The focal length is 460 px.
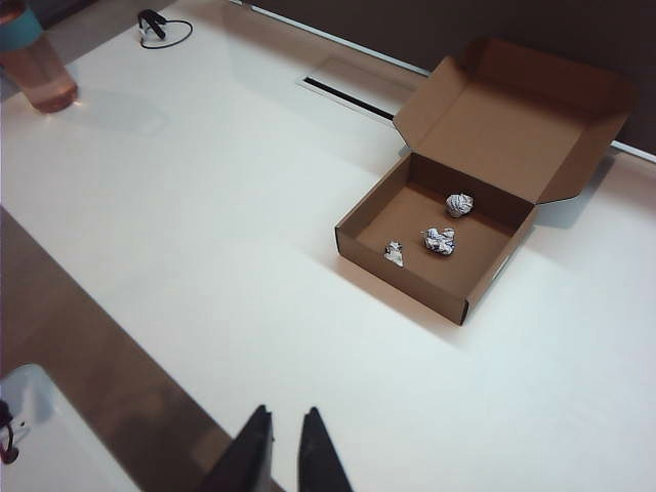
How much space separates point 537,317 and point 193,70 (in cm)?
85.5

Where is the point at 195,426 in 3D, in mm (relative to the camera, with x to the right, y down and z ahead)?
(-323, 426, 1093)

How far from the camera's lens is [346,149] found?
82.2cm

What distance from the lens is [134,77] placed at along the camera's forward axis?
103.3 cm

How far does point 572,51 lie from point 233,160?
1.857 feet

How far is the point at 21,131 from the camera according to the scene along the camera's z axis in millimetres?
955

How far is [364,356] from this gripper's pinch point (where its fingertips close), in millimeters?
505

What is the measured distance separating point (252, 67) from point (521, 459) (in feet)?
2.88

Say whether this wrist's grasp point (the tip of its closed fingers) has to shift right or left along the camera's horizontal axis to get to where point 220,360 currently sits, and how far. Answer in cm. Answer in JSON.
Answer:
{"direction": "left", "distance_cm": 13.7}

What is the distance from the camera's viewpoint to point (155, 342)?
0.63 m

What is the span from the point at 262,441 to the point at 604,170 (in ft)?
2.59

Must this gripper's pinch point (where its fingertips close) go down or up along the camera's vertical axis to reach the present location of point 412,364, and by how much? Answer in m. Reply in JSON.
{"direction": "down", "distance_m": 0.111}

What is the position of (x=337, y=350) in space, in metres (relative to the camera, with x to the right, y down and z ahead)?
(0.005, 0.135, 0.597)

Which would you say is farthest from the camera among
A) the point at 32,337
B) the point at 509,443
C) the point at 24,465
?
the point at 32,337

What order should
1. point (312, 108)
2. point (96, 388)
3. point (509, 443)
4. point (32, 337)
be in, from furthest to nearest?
point (32, 337), point (96, 388), point (312, 108), point (509, 443)

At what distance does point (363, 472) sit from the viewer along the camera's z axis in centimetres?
50.9

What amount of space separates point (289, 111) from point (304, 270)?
375 millimetres

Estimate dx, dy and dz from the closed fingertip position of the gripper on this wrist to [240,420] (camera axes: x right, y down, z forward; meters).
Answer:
(-0.102, 0.172, 0.460)

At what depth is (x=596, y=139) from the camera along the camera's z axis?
63.6 centimetres

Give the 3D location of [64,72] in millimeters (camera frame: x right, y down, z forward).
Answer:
(-558, -356, 968)

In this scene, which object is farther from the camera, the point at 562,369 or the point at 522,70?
the point at 522,70

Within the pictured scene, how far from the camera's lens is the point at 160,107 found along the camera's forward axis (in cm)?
95.6

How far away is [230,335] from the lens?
625 millimetres

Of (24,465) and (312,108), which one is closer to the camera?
(24,465)

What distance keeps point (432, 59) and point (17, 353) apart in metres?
1.28

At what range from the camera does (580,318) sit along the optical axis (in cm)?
58.9

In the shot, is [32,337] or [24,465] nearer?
[24,465]
